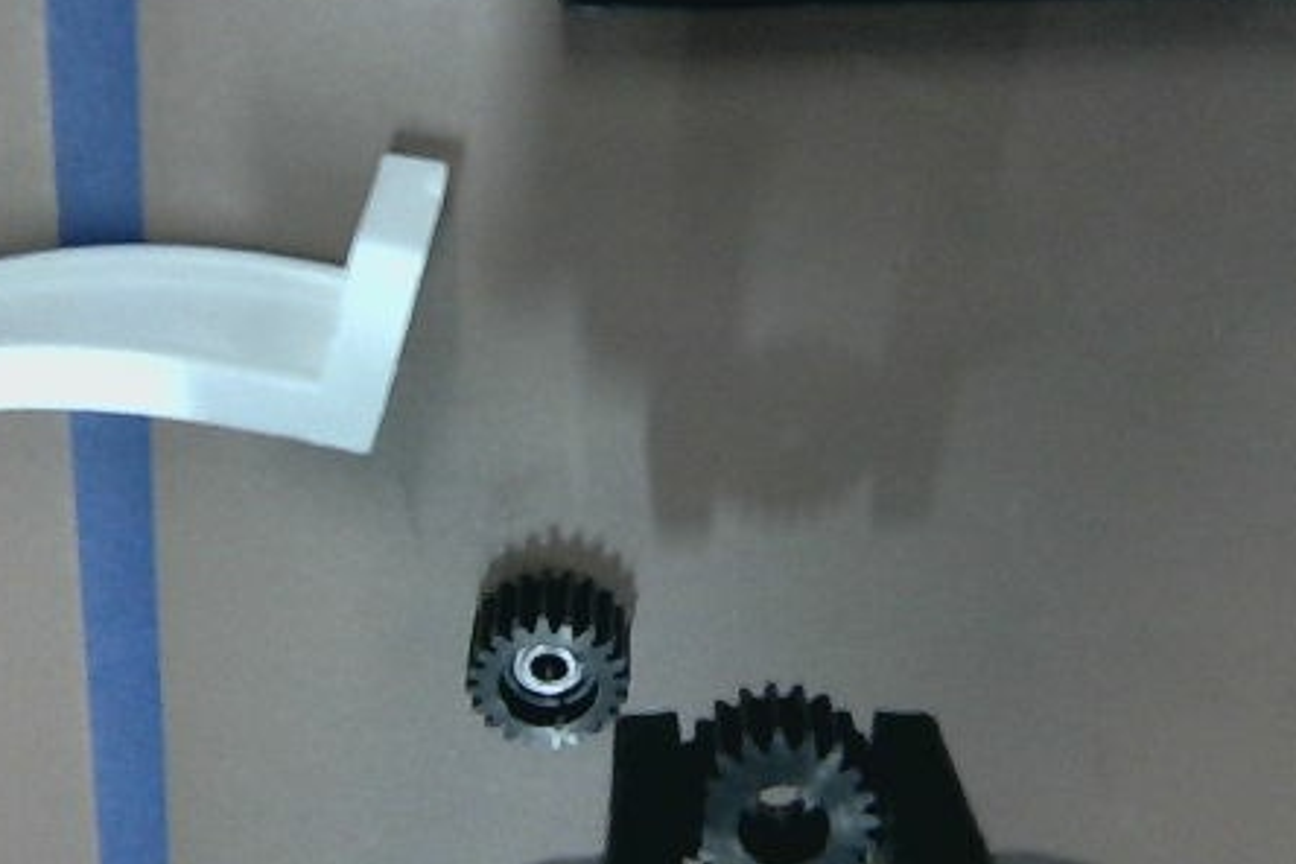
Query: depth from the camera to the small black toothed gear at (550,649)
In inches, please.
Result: about 7 inches
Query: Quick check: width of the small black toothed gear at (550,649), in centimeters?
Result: about 2 centimeters
